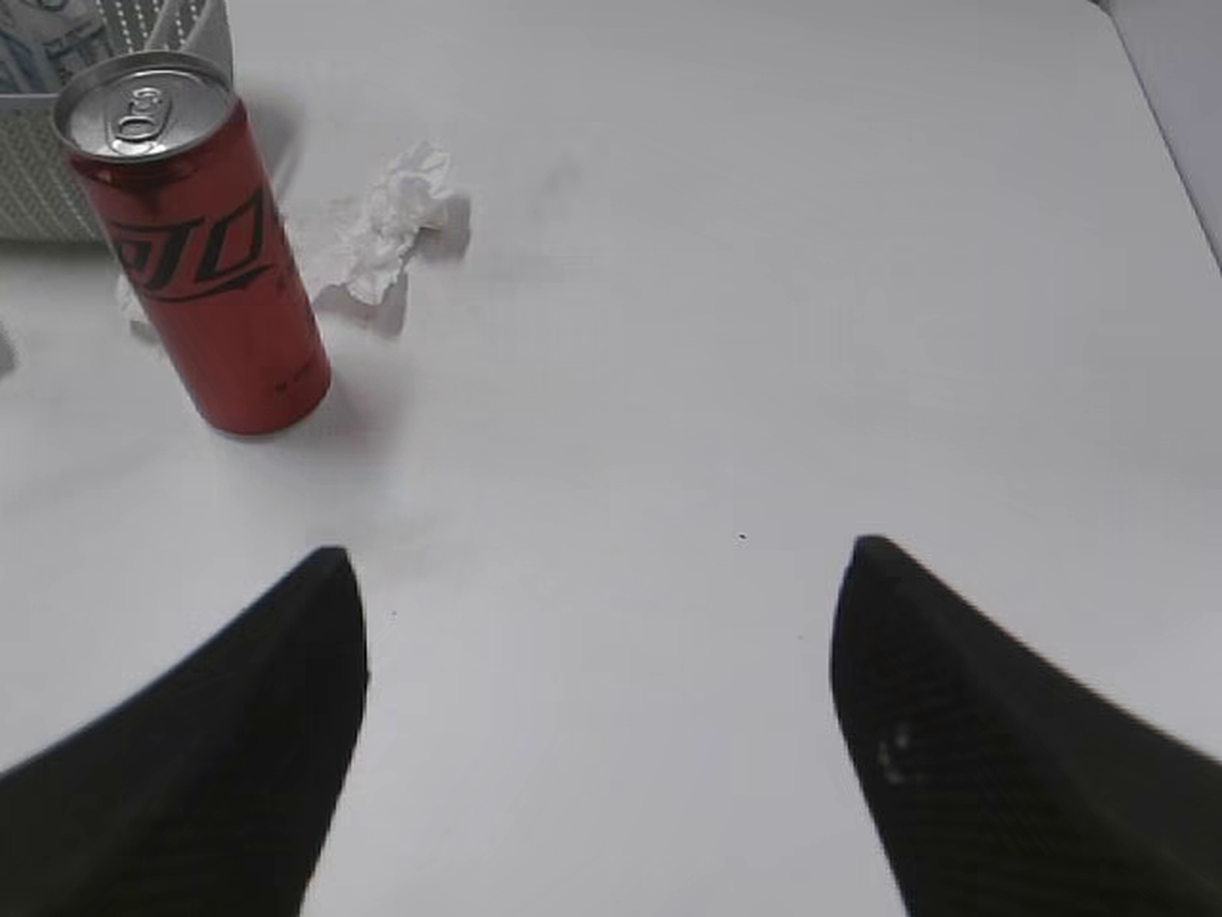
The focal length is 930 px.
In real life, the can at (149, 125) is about fifteen centimetres long.
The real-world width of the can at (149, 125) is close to five centimetres.
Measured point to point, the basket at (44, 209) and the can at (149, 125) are seventeen centimetres apart.
